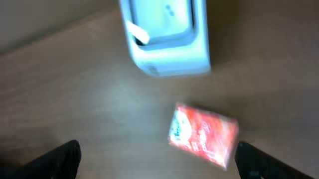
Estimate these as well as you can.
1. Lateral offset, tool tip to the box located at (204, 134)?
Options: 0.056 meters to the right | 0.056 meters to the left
0.056 meters to the right
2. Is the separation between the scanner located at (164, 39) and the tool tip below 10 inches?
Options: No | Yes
Yes
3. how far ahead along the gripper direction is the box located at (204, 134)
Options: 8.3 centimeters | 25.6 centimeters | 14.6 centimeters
8.3 centimeters
